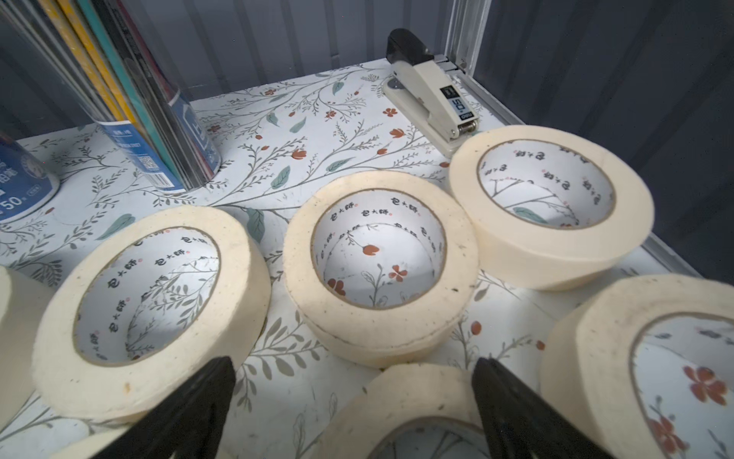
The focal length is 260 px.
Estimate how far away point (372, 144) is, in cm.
27.6
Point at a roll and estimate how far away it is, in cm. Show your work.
Pixel: (556, 203)
Edge pixels: (523, 125), (586, 281)
Span in the image = √((586 - 523)² + (281 - 125)²) = 168 px
Real span ≈ 12.3 cm
Distance from the camera = focal length · real span / span in the image = 260 · 12.3 / 168 = 19.0 cm
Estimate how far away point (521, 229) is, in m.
0.16
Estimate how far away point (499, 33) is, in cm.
32.6
